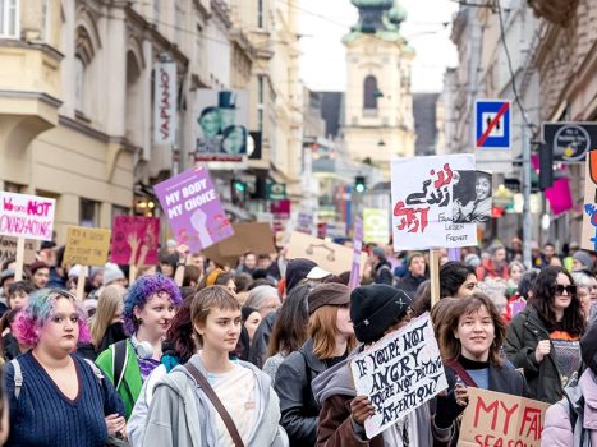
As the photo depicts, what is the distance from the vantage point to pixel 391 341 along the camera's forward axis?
20.4 feet

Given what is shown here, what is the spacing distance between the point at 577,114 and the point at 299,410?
108 ft

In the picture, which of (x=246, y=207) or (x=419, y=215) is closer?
(x=419, y=215)

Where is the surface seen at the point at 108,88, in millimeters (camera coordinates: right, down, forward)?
(-4231, -3001, 35698)

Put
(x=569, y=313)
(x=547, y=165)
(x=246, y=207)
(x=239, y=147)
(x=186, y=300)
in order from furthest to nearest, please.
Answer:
(x=246, y=207) > (x=239, y=147) > (x=547, y=165) > (x=569, y=313) > (x=186, y=300)

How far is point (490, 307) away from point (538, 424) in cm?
59

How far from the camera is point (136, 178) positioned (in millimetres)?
40573

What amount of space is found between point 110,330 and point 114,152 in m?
26.9

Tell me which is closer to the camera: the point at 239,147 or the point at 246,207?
the point at 239,147

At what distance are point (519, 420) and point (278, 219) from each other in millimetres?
62086

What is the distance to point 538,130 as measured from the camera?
51.4 meters

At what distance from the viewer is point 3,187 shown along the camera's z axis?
28.1m

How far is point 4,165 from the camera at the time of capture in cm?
2806

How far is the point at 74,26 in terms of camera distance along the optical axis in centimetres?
3230

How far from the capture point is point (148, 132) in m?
40.9

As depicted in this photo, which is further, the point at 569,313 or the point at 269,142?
the point at 269,142

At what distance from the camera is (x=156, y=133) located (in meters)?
40.4

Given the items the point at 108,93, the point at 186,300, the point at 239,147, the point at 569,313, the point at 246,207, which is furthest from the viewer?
the point at 246,207

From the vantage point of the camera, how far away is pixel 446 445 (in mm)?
6609

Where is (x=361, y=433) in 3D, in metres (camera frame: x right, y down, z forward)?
(0.24, 0.80, 6.07)

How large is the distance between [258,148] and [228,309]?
50013mm

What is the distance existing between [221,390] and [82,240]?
39.1ft

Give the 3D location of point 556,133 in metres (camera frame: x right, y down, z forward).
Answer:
(4.38, -1.53, 26.80)
